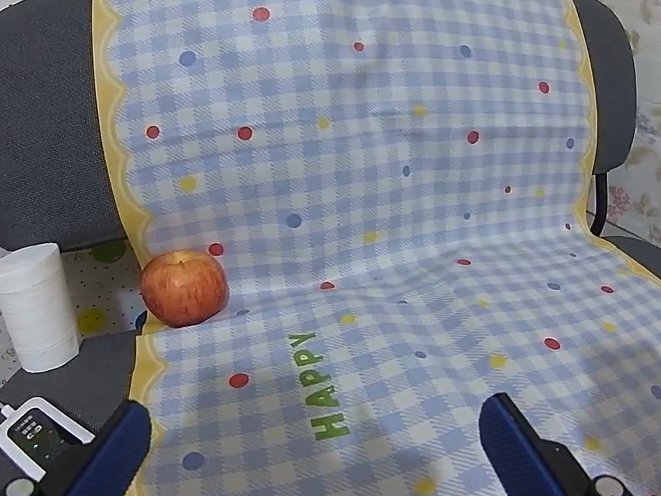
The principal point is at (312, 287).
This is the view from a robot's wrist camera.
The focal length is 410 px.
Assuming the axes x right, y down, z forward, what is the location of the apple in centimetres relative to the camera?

(-11.6, -0.6, 35.3)

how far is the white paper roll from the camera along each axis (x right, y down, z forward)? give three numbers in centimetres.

(-24.5, -0.8, 29.1)

